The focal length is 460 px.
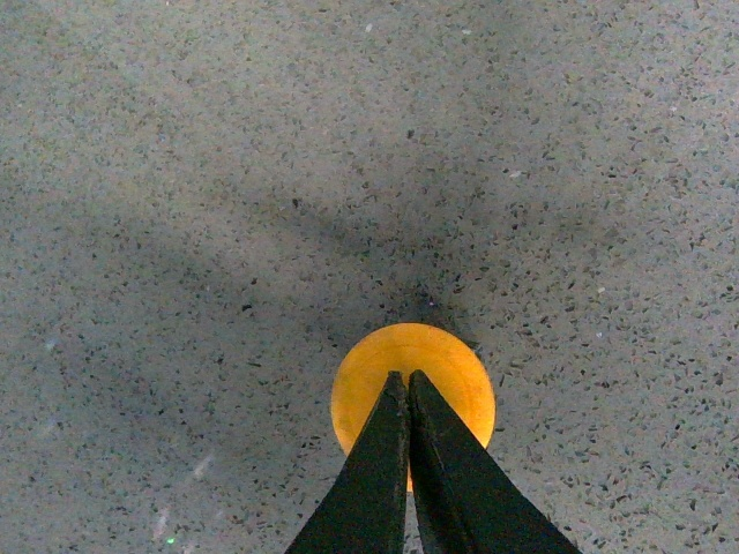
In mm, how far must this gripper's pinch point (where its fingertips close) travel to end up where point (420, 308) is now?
79

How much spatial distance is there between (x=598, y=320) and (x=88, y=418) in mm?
217

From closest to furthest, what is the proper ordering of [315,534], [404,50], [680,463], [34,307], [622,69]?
[315,534] → [680,463] → [622,69] → [404,50] → [34,307]

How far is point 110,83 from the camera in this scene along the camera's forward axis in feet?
0.747

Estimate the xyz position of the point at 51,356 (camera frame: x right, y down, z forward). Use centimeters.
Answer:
(-14.9, 3.4, 21.2)

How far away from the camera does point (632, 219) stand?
6.52 inches

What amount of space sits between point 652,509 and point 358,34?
216 millimetres

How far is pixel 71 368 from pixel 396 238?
0.161 metres

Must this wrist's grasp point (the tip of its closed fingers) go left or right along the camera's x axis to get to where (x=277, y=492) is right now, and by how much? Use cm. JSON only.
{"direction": "left", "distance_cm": 4.4}

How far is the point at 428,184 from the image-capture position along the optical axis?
0.184m

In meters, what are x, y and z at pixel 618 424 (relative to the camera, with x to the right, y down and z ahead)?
(0.085, 0.049, 0.157)

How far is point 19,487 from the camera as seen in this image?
0.206 m

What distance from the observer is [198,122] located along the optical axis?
0.213m

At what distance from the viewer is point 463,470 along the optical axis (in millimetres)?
70

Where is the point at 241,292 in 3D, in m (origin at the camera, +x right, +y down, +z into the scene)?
(-0.054, 0.004, 0.195)

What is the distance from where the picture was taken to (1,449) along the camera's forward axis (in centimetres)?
21.1

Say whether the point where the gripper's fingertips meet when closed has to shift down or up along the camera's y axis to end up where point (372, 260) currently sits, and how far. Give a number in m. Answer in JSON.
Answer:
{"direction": "up", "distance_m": 0.031}

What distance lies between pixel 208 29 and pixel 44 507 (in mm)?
233

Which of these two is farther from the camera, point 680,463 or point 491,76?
point 491,76

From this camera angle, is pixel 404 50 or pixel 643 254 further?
pixel 404 50

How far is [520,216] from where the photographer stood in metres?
0.175

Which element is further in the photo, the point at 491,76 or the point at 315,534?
the point at 491,76

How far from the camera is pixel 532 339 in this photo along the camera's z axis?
167 mm

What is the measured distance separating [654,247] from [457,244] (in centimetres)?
6.9

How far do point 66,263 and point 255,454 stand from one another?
0.428 feet

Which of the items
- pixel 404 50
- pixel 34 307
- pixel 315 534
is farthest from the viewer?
pixel 34 307

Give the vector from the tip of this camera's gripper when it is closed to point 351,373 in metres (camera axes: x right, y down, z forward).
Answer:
(-0.012, -0.001, 0.007)
